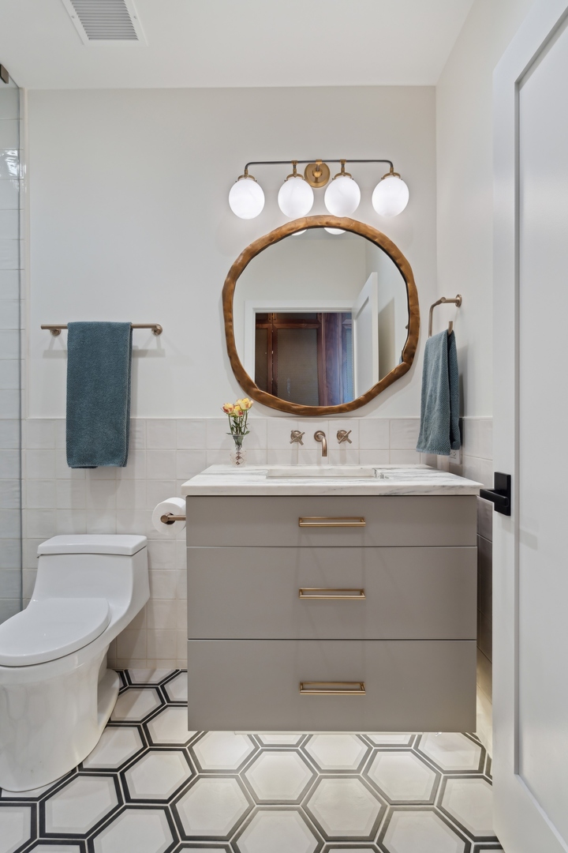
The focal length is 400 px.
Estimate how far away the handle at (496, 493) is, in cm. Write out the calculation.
Endpoints: (500, 472), (500, 513)
Physical size: about 10.0 cm
Apparent size = 513 - 472 = 41 px
Distance = focal length * physical size / apparent size = 400 * 10.0 / 41 = 97.6 cm
